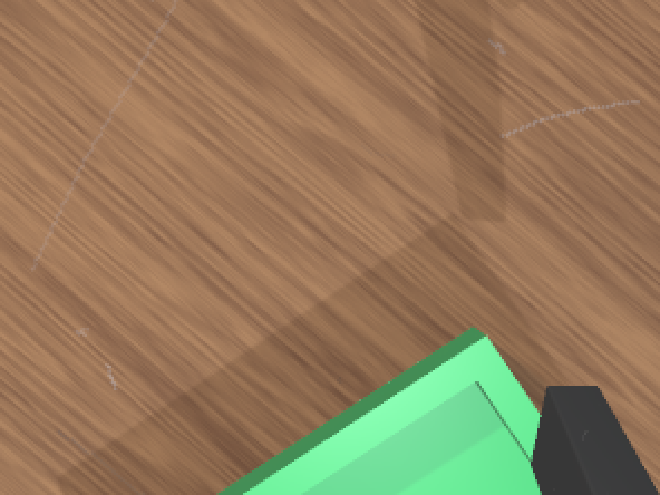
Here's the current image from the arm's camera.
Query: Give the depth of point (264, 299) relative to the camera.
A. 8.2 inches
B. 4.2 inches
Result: A
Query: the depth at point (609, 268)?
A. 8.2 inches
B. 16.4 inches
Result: A
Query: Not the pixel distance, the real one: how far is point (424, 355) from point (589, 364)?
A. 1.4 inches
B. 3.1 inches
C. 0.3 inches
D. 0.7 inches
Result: A
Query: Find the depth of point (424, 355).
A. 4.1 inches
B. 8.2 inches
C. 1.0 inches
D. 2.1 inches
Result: B
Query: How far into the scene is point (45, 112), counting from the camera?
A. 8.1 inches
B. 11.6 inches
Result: A
